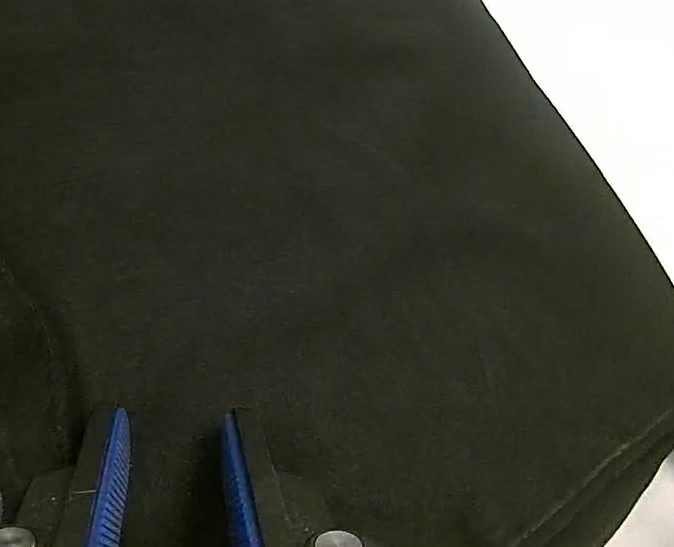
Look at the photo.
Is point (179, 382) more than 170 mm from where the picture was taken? No.
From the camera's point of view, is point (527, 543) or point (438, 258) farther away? Point (438, 258) is the farther one.
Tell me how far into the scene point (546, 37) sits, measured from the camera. 388 mm.
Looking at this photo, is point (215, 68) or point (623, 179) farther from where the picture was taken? Probably point (623, 179).
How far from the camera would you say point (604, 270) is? I'd say 225 mm.
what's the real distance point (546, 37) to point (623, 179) About 116 mm apart.
